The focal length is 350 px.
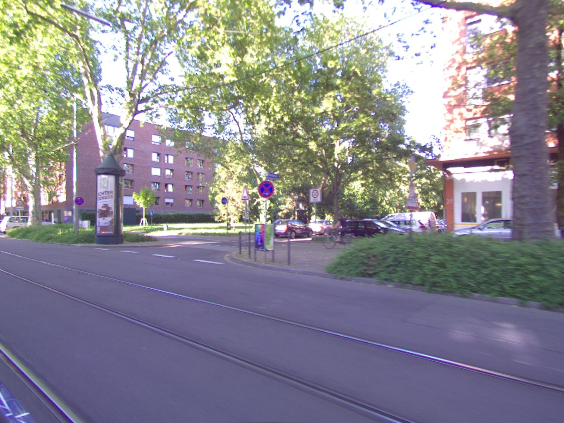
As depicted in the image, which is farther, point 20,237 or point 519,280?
point 20,237

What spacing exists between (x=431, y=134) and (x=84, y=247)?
41.6 meters

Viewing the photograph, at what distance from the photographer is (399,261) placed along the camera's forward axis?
844 cm

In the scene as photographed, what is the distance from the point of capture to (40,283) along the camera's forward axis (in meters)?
8.31

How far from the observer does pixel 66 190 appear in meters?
58.8

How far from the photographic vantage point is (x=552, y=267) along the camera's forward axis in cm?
669

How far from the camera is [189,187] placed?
78019 millimetres

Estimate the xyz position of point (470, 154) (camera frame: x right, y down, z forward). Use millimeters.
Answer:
(10696, -3177, 20319)

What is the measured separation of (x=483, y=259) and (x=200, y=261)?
910 cm

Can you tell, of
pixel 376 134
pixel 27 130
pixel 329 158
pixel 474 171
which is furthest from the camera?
pixel 27 130

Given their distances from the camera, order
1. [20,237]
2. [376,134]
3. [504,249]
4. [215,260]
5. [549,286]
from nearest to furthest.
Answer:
[549,286] < [504,249] < [215,260] < [376,134] < [20,237]

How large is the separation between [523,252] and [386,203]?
71.2 m

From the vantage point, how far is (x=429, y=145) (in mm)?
17743

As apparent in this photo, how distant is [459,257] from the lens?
7866mm

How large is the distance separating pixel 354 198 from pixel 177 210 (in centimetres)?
3920

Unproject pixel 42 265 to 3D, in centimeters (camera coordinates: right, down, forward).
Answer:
(-793, 175, 1145)

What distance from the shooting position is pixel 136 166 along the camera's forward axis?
68.7 m

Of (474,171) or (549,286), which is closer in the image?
(549,286)

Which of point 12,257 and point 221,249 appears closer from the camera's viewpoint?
point 12,257

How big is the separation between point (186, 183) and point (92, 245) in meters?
58.0

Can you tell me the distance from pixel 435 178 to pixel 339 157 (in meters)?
29.4

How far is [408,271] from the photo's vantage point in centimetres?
816

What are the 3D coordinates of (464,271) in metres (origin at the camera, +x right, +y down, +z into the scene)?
(3.78, 1.21, 7.42)
